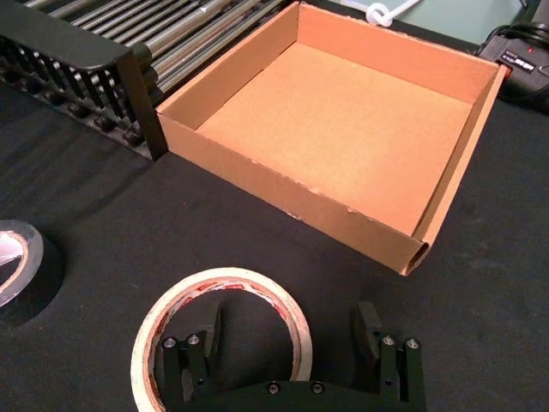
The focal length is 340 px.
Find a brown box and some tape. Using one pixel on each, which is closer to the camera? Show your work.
Brown box: at (346, 120), depth ≈ 28.7 cm
Tape: at (31, 262), depth ≈ 18.5 cm
Comparison: 18.5 < 28.7
Answer: tape
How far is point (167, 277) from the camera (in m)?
0.206
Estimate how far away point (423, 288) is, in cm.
20.2
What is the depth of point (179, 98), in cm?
24.5
